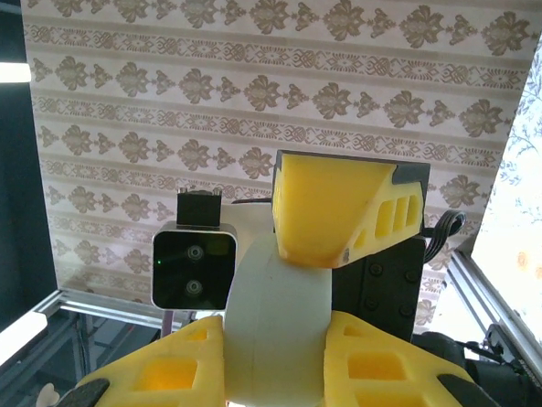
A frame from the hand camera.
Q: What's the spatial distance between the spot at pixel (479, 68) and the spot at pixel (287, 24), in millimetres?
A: Approx. 350 millimeters.
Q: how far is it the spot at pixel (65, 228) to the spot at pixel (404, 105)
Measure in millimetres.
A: Approx. 824 millimeters.
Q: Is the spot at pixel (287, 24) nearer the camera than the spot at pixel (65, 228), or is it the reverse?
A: The spot at pixel (287, 24).
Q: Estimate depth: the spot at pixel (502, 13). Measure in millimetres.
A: Approx. 590 millimeters.
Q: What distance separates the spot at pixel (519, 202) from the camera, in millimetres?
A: Approx. 519 millimeters.
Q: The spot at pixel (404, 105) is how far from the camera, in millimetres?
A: Approx. 663 millimeters.
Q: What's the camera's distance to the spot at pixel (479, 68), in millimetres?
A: Approx. 622 millimeters.
